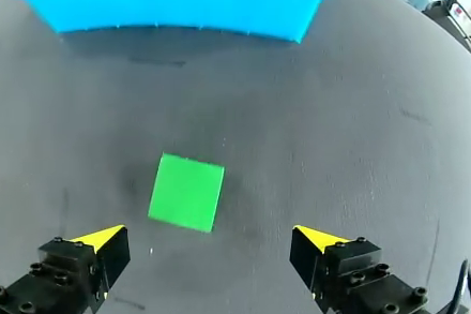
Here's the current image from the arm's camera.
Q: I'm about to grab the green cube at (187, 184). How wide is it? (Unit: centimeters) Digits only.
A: 2.9
